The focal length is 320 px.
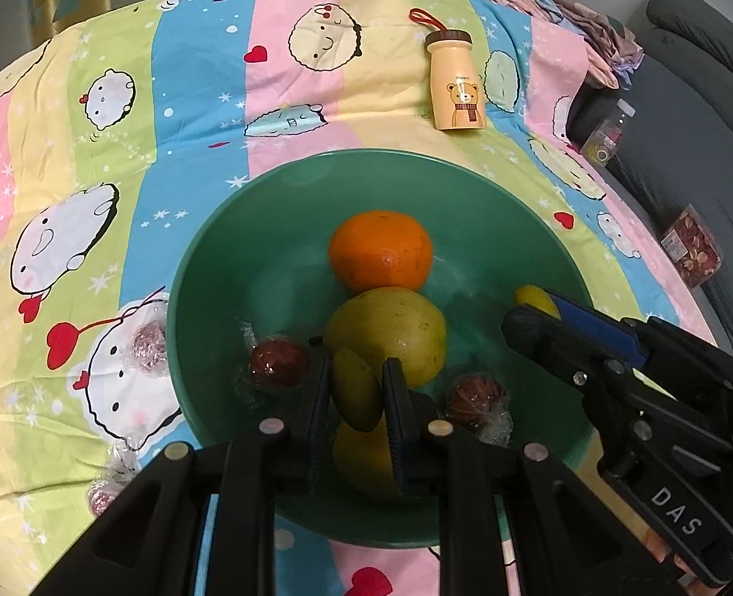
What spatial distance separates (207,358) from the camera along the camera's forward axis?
125 mm

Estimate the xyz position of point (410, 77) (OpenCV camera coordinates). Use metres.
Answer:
(0.061, -0.292, 0.343)

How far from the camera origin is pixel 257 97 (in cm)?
30.2

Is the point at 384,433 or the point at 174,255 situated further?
the point at 174,255

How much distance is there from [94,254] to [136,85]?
213 millimetres

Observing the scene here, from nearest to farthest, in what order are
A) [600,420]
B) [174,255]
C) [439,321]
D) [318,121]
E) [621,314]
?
1. [600,420]
2. [439,321]
3. [174,255]
4. [621,314]
5. [318,121]

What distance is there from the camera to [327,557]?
0.12m

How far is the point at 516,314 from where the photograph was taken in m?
0.11

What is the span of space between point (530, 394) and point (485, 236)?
105 millimetres

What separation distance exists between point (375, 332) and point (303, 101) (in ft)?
1.06

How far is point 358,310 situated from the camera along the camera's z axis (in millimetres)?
154

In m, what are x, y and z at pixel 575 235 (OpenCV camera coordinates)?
(0.230, -0.067, 0.286)

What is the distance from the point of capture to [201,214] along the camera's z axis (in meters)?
0.24

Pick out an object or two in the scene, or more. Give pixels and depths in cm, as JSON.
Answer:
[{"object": "green bowl", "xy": [215, 240], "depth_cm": 14.1}, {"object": "orange", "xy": [380, 251], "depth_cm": 17.8}, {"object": "small yellow-green fruit", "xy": [356, 397], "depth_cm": 10.8}]

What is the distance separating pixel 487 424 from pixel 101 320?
0.26 meters

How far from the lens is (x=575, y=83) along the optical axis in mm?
384

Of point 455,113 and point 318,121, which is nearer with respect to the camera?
point 455,113

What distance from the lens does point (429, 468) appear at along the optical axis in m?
0.07
